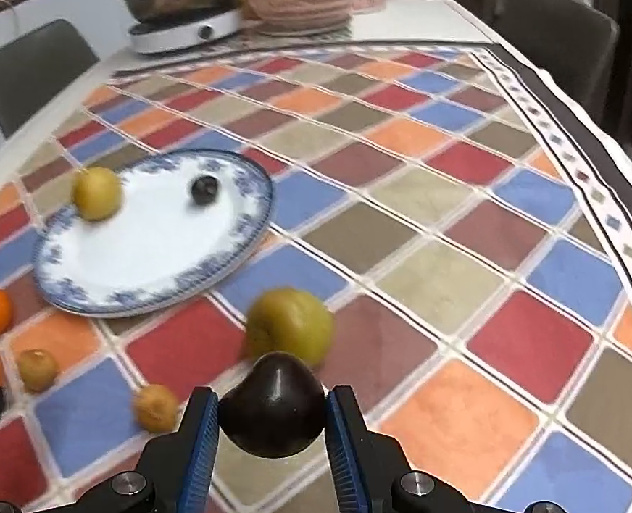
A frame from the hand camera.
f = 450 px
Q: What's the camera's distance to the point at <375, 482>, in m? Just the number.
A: 0.075
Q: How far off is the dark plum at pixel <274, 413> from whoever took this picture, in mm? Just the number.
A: 105
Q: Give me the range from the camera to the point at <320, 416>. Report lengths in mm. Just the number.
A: 112
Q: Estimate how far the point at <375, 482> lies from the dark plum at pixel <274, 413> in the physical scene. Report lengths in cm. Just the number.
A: 3.7
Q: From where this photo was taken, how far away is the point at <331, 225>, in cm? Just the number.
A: 34.7
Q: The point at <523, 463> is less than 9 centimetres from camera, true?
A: No.
